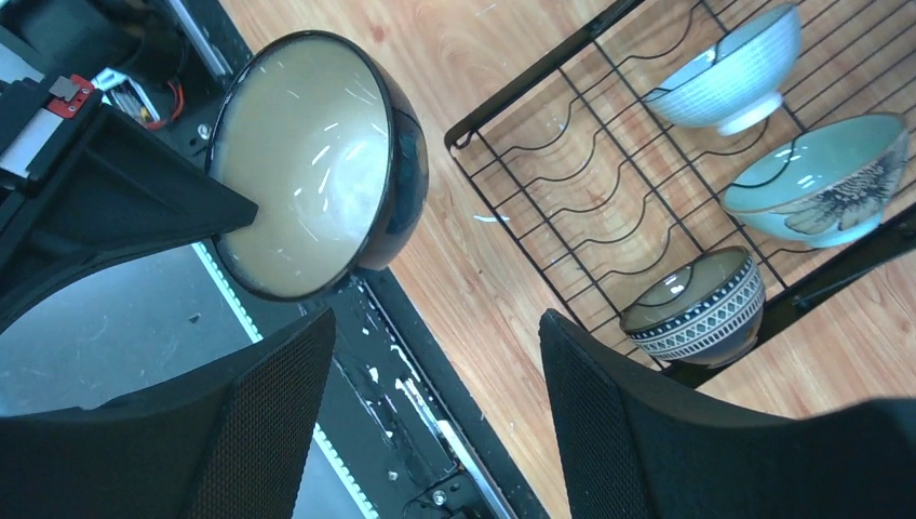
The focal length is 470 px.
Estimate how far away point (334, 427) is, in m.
0.472
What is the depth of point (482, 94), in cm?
44.0
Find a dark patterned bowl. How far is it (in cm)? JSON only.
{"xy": [691, 319], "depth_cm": 32.0}
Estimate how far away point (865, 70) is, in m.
0.402
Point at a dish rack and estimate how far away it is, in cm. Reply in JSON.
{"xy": [600, 181], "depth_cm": 43.3}
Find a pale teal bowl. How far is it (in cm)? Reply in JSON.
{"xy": [812, 194], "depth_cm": 30.5}
